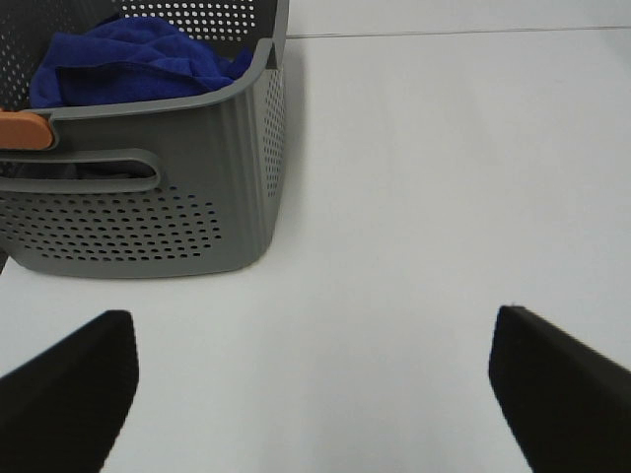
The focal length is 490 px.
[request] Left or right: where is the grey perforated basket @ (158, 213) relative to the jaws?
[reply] left
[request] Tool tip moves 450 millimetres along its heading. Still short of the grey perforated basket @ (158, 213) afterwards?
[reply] no
